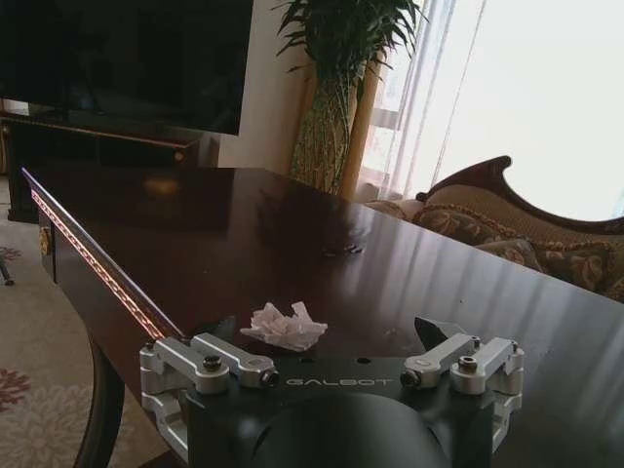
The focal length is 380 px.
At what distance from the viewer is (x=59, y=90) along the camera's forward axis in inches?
83.10

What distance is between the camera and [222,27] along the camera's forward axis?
2.14 meters

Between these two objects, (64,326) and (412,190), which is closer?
(64,326)

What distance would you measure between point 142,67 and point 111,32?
8.71 inches

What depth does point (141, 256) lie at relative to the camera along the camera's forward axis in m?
0.36

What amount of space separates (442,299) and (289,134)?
9.094 ft

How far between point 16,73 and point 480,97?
258.4 cm

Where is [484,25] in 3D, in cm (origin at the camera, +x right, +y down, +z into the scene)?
(98.7, -119.4, 213.7)

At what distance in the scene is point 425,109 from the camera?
243.6 centimetres

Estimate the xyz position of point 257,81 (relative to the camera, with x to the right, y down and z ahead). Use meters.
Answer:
(-0.352, -1.070, 2.614)

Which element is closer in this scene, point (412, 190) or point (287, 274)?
point (287, 274)

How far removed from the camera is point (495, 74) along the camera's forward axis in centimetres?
212.9

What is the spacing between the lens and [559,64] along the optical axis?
1928mm

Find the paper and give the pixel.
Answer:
[285, 329]

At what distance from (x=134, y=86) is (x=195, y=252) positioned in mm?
2175

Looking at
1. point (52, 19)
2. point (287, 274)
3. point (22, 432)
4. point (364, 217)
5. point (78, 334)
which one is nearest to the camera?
point (287, 274)

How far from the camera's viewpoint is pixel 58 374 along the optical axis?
121.2 centimetres

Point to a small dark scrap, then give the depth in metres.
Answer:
(342, 252), 0.454 metres

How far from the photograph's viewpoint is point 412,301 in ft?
1.19
